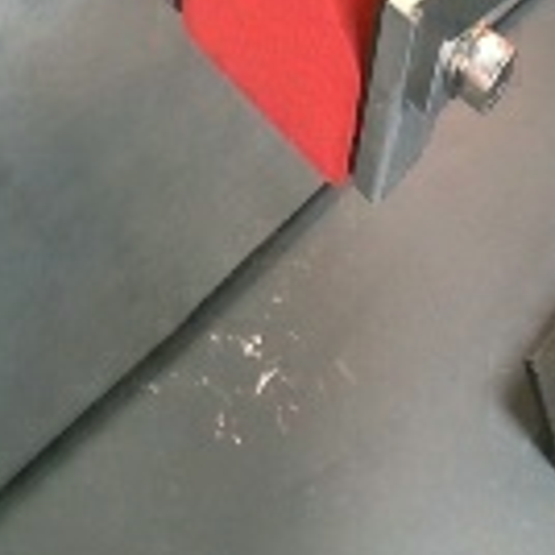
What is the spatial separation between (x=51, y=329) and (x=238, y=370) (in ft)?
0.281

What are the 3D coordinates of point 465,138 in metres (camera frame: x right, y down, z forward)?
(0.109, -0.061, 0.378)

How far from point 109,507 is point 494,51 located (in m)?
0.224

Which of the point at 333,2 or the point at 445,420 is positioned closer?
the point at 333,2

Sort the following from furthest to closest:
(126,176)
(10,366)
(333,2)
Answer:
(126,176), (10,366), (333,2)

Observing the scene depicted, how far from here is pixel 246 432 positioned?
0.295m

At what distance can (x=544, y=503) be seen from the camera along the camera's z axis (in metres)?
0.286

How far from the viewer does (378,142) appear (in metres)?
0.125

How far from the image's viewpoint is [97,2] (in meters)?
0.283

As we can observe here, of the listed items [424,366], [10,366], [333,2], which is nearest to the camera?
[333,2]

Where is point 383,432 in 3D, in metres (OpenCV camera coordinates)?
(0.046, 0.051, 0.297)

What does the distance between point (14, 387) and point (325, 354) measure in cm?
14.0

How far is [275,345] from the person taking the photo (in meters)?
0.315

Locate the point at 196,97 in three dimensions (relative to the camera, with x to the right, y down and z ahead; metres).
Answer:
(-0.039, -0.066, 0.309)

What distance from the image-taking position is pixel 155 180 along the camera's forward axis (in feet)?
0.982

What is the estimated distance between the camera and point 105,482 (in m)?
0.282

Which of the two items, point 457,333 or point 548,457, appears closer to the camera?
point 548,457

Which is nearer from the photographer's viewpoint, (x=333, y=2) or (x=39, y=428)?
(x=333, y=2)

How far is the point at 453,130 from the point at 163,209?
0.180m

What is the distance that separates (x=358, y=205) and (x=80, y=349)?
15.7cm

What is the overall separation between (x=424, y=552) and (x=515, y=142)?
19.2cm

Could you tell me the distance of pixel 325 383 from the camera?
307 millimetres

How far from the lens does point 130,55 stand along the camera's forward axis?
0.292m
